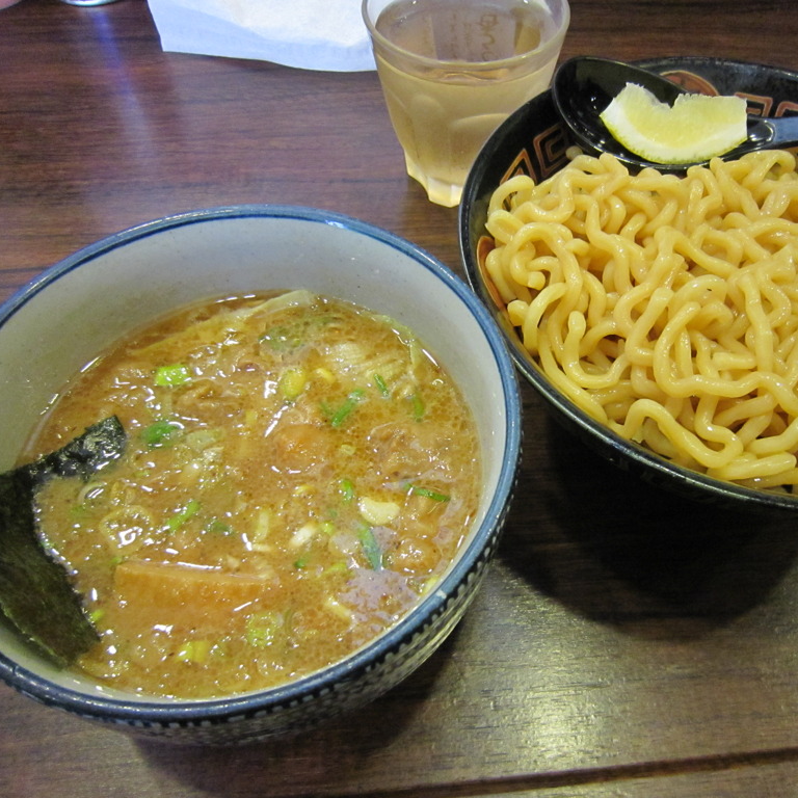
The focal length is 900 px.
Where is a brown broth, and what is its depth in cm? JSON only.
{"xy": [257, 493], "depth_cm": 22.6}
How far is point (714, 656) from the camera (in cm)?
24.1
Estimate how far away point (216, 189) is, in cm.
35.6
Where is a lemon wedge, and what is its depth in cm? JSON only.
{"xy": [676, 125], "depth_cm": 31.3}
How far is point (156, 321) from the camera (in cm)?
25.3
